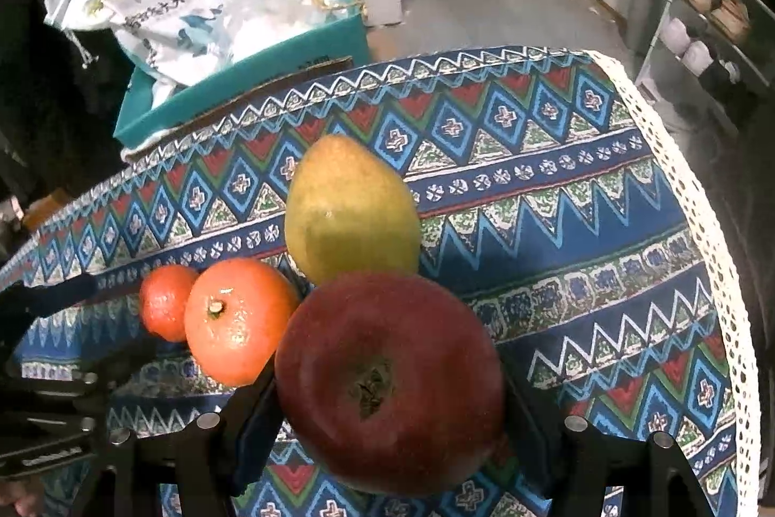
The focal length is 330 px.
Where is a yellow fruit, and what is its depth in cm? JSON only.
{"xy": [351, 215], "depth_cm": 12.7}
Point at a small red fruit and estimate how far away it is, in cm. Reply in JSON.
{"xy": [389, 379], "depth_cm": 7.1}
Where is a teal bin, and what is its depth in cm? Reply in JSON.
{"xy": [339, 38], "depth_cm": 30.4}
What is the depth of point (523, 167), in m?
0.18
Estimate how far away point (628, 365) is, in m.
0.13
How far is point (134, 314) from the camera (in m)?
0.19
